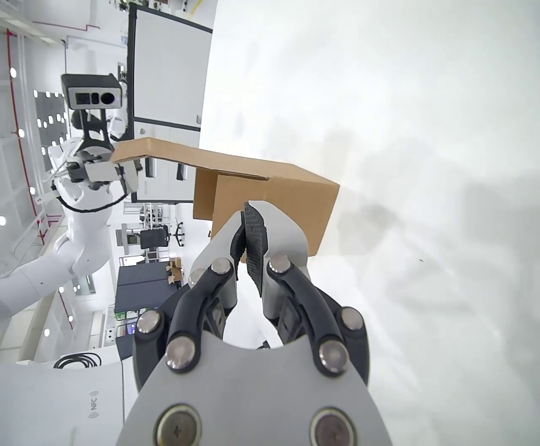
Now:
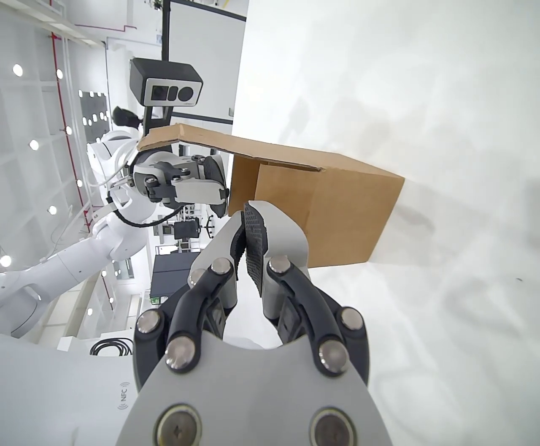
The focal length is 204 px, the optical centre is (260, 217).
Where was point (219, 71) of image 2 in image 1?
[186, 79]
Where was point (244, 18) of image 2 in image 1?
[210, 30]
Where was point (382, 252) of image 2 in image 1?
[327, 248]
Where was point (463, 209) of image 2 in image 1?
[382, 210]
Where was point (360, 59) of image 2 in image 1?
[308, 84]
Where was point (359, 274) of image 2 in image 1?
[311, 268]
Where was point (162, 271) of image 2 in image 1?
[128, 283]
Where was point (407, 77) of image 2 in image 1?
[342, 102]
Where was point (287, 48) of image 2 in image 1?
[249, 66]
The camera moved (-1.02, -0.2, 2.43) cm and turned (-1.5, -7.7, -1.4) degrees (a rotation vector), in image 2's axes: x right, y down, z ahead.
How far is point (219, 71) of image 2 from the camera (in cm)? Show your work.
In image 1: (186, 79)
Lens distortion: too large to triangulate
Depth ≈ 73.8 cm
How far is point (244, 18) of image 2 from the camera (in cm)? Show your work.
In image 1: (210, 30)
Lens distortion: too large to triangulate
Depth ≈ 67.1 cm
